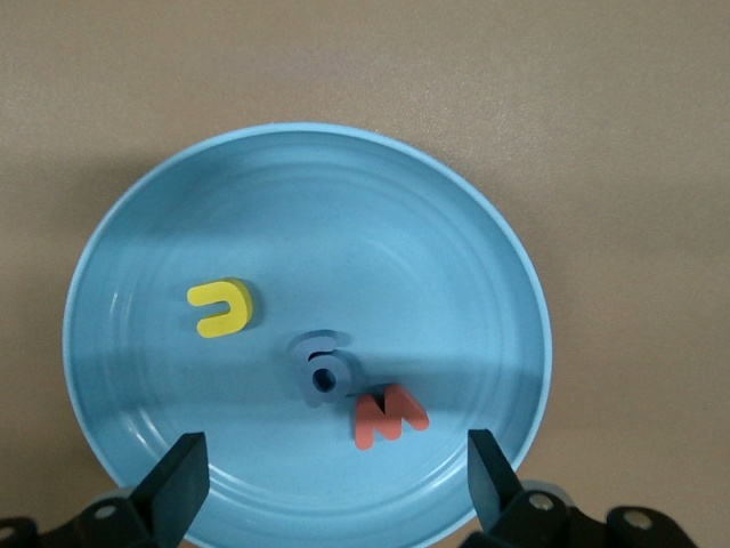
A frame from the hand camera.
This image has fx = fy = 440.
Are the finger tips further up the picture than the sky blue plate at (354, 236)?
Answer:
no
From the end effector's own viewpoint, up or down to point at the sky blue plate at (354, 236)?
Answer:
up
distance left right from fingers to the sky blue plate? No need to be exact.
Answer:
5mm right
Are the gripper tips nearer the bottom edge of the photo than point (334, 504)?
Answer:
no
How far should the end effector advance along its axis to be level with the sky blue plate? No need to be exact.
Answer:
approximately 32mm
